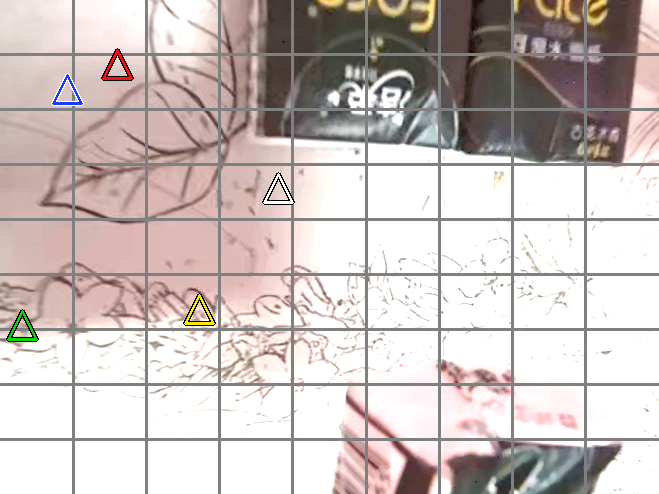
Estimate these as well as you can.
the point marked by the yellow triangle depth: 15.2 centimetres
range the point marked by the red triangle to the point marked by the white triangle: 4.1 centimetres
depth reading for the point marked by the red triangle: 14.1 centimetres
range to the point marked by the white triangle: 15.4 centimetres
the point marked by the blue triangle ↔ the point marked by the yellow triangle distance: 5.1 centimetres
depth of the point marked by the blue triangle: 13.8 centimetres
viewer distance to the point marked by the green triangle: 14.1 centimetres
